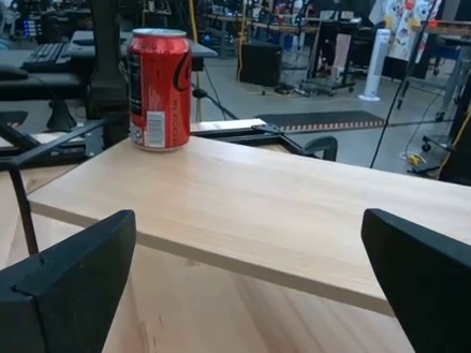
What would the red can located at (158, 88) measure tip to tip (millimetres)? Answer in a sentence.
Measured along its longest side, the red can located at (158, 88) is about 122mm.

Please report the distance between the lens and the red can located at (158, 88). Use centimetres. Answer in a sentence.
The red can located at (158, 88) lies at roughly 34.9cm from the camera.

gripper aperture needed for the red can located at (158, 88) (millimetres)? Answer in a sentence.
A gripper closing on the red can located at (158, 88) needs an opening of about 62mm.

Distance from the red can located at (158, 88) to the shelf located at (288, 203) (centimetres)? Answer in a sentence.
A straight line from the shelf located at (288, 203) to the red can located at (158, 88) would be 16.9cm long.

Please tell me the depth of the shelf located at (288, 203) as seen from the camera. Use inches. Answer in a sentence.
From where the picture was taken, the shelf located at (288, 203) is about 12.1in away.

